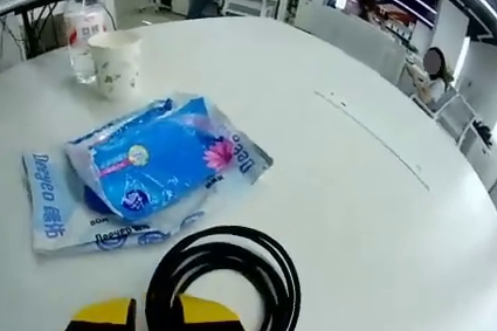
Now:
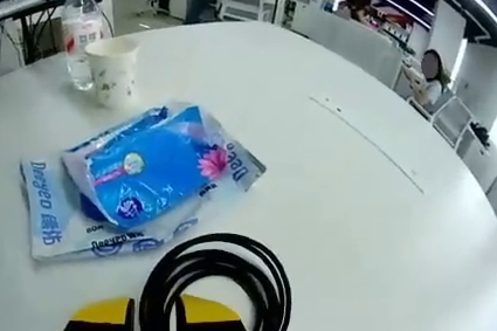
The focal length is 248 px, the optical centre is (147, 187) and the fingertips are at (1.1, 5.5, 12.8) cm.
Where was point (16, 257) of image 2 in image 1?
[19, 251]
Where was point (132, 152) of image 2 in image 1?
[137, 144]
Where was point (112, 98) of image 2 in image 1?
[116, 91]
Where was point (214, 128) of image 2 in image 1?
[220, 120]
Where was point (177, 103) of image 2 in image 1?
[181, 95]
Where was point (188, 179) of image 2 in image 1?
[194, 171]
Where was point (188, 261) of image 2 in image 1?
[195, 254]
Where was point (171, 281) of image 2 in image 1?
[177, 274]
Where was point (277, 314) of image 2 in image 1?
[287, 307]
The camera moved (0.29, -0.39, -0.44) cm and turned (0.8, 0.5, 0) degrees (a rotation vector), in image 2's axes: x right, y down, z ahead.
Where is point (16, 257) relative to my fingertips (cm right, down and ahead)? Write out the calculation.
Match in image 1: (19, 251)
Lens distortion: too large to triangulate
Estimated depth ≈ 18.3 cm
Right of the camera ≈ -11.1 cm
Down from the camera ≈ 6.0 cm
From the fingertips = (right, down, depth) − fingertips = (-11.1, 6.0, 18.3) − (1.1, 5.5, 12.8) = (-12.2, 0.5, 5.5) cm
Between the fingers? no
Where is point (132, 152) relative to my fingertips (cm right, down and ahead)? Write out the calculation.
Match in image 1: (137, 144)
Lens distortion: small
Corrected for the turn = (137, 144) rotated by (-0.8, -0.5, 0) degrees = (135, 148)
Disparity in y = 148 − 152 = -4 px, too small to triangulate
Estimated depth ≈ 21.3 cm
Right of the camera = (x − centre x) × depth / focal length = (132 − 147) × 21.3 / 248 = -1.3 cm
Down from the camera = (y − centre y) × depth / focal length = (152 − 187) × 21.3 / 248 = -3.0 cm
From the fingertips = (right, down, depth) − fingertips = (-1.3, -3.0, 21.3) − (1.1, 5.5, 12.8) = (-2.4, -8.5, 8.5) cm
Between the fingers? no
